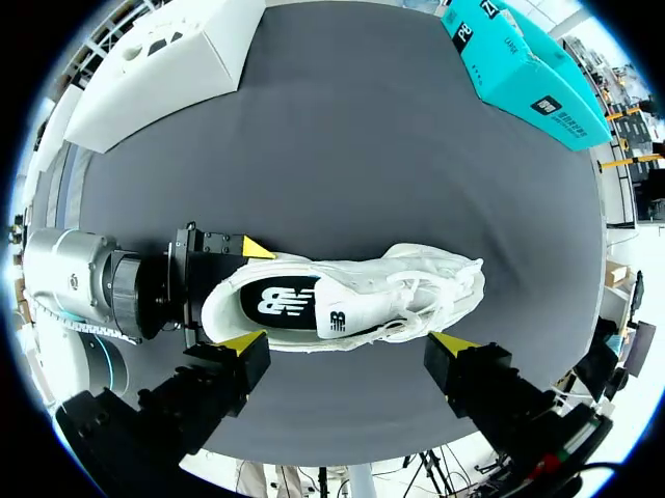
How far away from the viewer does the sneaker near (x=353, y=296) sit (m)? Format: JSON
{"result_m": 0.153}

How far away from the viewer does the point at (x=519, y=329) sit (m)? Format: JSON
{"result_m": 0.291}

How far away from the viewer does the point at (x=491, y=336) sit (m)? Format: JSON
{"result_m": 0.284}

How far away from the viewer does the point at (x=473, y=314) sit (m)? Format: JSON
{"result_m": 0.275}

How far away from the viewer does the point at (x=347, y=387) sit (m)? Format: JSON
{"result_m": 0.265}

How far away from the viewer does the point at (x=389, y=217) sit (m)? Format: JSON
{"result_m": 0.254}

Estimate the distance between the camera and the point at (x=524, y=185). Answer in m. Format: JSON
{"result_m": 0.273}

